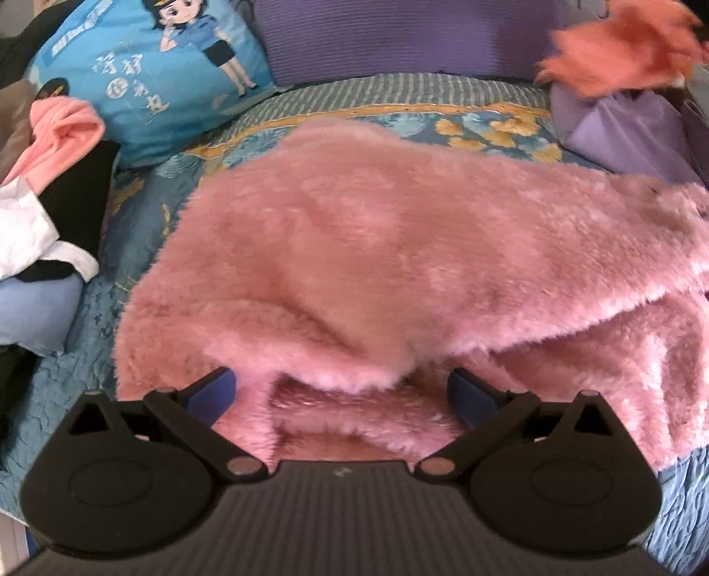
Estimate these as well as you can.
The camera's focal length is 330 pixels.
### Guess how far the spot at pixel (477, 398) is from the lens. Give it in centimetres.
10.3 cm

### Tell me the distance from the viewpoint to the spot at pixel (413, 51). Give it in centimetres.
40.2 cm

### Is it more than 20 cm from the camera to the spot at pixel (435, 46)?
Yes

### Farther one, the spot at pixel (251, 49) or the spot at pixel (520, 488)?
The spot at pixel (251, 49)

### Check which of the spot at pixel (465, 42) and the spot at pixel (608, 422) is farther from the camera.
The spot at pixel (465, 42)

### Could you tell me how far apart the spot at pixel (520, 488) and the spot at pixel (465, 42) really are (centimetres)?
55.9 cm

